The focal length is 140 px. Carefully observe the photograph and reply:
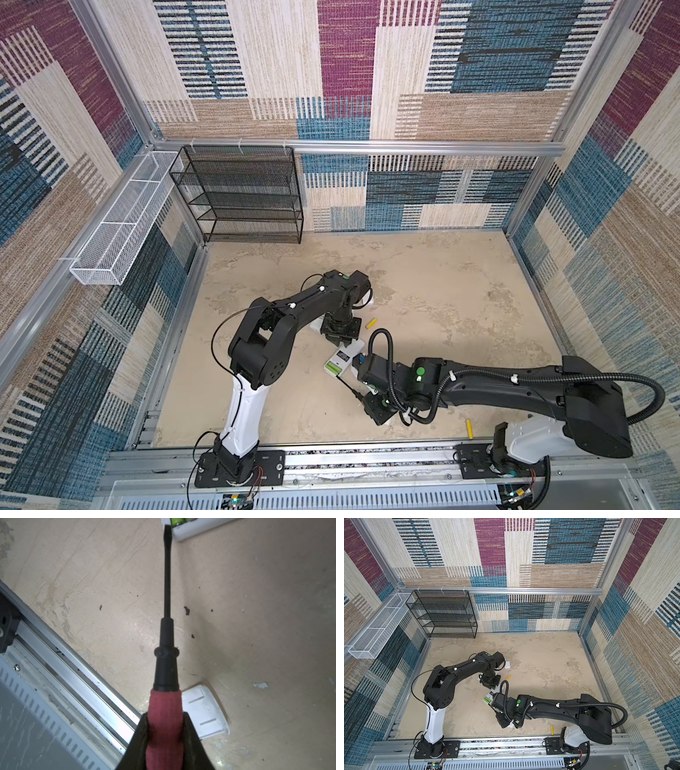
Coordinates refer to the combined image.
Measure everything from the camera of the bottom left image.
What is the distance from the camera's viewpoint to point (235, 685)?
0.432 feet

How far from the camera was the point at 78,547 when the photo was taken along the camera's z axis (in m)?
0.143

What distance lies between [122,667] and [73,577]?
10.6 cm

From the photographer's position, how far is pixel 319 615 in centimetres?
10.7

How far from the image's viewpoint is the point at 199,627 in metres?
0.129

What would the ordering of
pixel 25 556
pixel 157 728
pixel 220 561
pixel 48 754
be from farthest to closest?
pixel 48 754
pixel 25 556
pixel 220 561
pixel 157 728

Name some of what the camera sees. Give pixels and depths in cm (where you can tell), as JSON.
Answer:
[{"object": "white cover", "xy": [205, 712], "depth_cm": 14.0}, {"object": "green battery", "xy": [177, 521]}, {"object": "screwdriver", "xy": [167, 583]}]

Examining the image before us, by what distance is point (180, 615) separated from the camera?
13.1 cm

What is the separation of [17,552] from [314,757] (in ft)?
1.193

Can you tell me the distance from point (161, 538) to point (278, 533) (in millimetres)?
88

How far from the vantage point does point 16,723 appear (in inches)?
8.70

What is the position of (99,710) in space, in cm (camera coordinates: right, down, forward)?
(-8.8, 7.9, 18.0)

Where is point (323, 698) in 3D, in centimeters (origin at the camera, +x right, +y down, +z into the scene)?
(12.4, 4.0, 11.7)

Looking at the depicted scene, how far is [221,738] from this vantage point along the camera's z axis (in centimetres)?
14.4

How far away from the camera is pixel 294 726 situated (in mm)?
126

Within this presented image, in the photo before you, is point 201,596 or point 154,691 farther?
point 201,596

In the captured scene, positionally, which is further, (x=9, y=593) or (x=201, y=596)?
(x=9, y=593)

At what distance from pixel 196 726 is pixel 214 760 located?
4.1 centimetres
